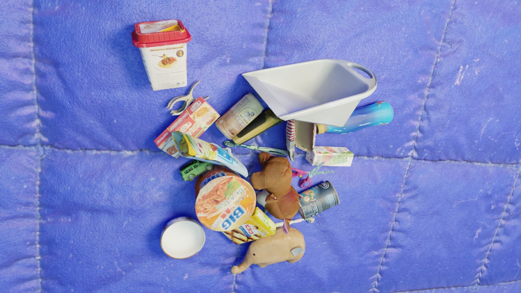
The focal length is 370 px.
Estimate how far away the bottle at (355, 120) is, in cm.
101.3
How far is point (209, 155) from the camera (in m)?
0.856
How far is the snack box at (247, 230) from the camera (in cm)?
100.2
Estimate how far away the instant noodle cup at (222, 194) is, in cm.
94.3
